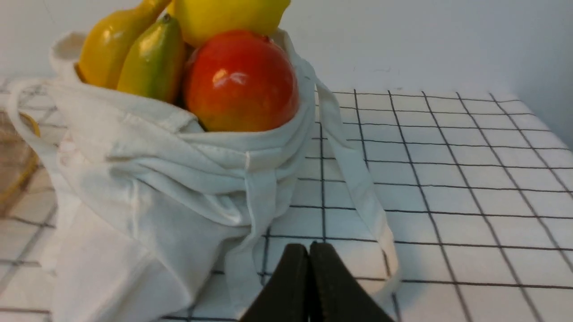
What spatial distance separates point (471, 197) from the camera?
37.6cm

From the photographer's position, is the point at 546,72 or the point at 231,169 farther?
the point at 546,72

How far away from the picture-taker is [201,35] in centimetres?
27.0

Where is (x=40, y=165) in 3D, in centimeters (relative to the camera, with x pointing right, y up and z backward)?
(-24.9, 0.3, -39.9)

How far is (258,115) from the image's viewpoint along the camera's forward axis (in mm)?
247

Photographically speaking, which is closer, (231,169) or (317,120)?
(231,169)

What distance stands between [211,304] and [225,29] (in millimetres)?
186

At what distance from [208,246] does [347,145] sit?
19.7cm

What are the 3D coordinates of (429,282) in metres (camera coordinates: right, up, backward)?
(0.098, -0.084, -0.299)

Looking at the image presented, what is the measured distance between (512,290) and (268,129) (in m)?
0.209

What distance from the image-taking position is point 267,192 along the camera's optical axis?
0.276 m

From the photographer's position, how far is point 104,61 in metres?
0.251

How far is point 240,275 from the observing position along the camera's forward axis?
29.7cm

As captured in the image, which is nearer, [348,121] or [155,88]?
[155,88]

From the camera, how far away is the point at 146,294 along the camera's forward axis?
244 mm

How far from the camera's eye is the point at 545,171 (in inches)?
16.15

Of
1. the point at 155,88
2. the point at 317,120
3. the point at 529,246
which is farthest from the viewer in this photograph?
the point at 317,120

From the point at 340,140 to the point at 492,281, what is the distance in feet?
0.615

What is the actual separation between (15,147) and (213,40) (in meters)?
0.282

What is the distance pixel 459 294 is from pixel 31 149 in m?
0.410

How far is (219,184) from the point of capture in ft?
0.835

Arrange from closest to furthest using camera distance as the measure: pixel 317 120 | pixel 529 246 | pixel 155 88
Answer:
pixel 155 88 → pixel 529 246 → pixel 317 120

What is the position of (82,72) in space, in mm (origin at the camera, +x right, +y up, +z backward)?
(-135, 61, -259)
